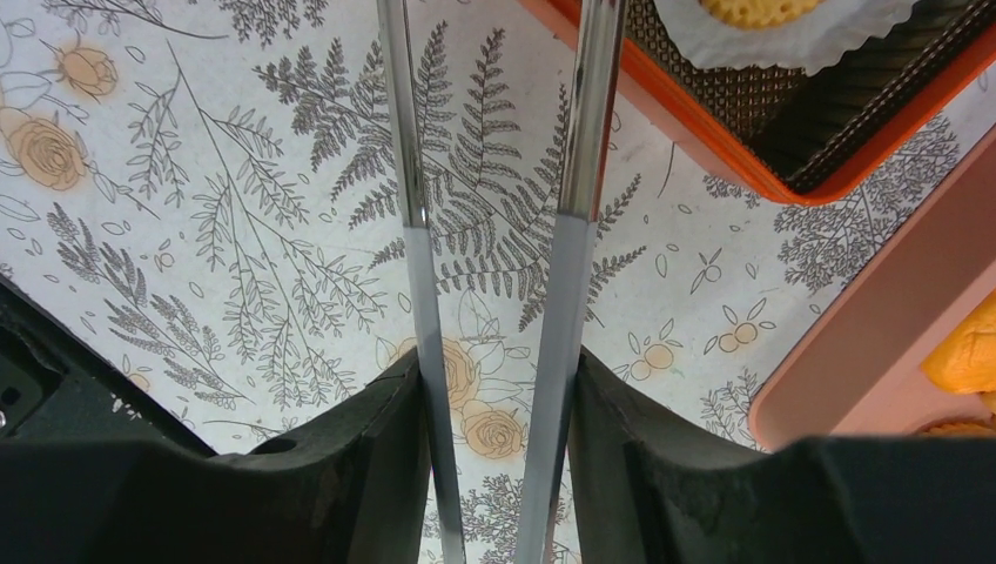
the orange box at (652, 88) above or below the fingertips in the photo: Above.
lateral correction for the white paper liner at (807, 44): Right.
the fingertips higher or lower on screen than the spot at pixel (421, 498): Higher.
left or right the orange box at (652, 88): Right.
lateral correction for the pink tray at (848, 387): Right: 12.8 centimetres.
